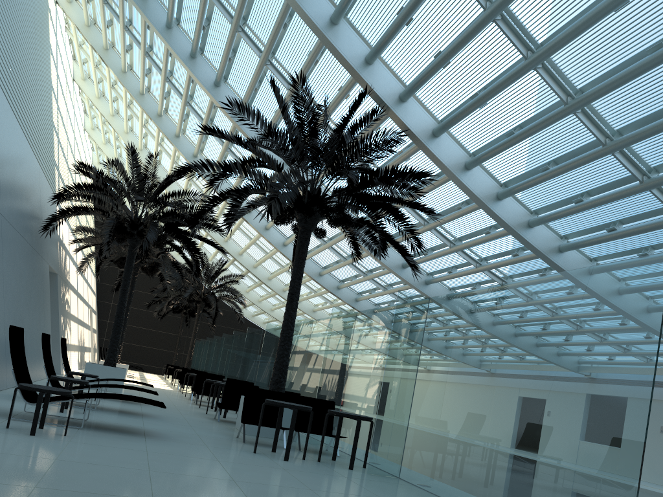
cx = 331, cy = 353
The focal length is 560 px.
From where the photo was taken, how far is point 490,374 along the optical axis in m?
6.48

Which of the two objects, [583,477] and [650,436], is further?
[650,436]

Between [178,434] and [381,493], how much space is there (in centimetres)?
353

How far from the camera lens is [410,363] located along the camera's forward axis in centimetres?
812

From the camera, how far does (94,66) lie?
23450 mm

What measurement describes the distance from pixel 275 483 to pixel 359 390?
4.31m

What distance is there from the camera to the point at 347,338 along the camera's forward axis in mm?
10836

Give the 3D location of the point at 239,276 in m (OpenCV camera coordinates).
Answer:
(-4.72, -3.99, 29.08)

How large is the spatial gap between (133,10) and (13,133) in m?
8.13

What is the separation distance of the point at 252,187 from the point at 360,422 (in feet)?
15.6

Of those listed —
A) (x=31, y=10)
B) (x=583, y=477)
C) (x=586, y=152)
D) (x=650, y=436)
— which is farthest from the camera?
(x=650, y=436)

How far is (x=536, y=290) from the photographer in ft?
19.7

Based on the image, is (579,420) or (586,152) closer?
(579,420)

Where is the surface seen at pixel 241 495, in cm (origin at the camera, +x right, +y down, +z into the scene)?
(-80, 126, 502)

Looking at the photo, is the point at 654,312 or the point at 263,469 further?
the point at 263,469

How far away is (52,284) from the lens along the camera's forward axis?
720 inches

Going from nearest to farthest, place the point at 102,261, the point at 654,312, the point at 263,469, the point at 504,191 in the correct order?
1. the point at 654,312
2. the point at 263,469
3. the point at 504,191
4. the point at 102,261

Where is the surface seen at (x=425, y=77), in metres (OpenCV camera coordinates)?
(1.72, -5.03, 10.30)

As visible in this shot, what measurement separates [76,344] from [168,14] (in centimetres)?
1360

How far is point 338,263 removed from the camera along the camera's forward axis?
72.5 feet

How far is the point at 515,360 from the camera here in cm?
610

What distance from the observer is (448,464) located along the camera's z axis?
273 inches

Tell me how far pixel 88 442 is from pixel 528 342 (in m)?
4.94
